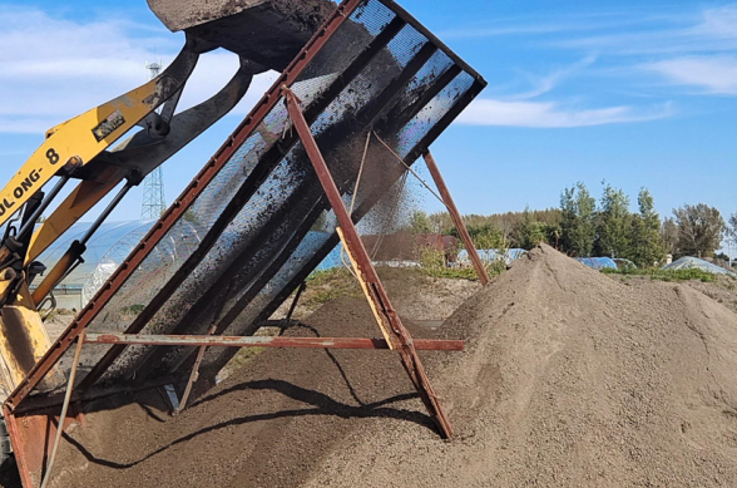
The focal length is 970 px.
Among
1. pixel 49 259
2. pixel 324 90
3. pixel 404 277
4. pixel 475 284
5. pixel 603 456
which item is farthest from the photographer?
pixel 49 259

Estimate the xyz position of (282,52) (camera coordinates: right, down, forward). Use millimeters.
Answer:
(-613, -1368, 6843)

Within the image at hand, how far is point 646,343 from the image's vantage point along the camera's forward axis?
6075 mm

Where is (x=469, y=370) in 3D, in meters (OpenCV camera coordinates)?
(0.60, 0.77, 6.00)

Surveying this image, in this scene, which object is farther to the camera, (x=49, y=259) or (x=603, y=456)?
(x=49, y=259)

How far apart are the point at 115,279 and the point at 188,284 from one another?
0.85 metres

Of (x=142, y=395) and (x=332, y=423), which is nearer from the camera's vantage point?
(x=332, y=423)

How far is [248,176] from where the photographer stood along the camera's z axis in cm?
644

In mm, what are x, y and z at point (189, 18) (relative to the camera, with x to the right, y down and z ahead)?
(-1175, -1489, 6261)

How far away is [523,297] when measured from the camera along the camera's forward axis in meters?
6.53

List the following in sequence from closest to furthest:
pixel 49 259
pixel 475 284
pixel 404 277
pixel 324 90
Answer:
1. pixel 324 90
2. pixel 404 277
3. pixel 475 284
4. pixel 49 259

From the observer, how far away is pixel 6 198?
7.38 metres

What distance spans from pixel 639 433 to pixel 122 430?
3.57 metres

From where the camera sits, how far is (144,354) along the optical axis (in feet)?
23.4

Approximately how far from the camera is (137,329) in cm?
700

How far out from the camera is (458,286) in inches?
539

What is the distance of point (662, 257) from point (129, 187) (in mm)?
29659

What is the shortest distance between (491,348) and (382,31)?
2.14 meters

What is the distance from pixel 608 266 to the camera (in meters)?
23.8

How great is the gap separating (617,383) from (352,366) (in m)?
1.76

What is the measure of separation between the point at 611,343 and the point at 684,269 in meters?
17.3

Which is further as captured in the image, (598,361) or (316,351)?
(316,351)

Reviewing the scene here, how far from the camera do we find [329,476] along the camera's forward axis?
18.6 ft
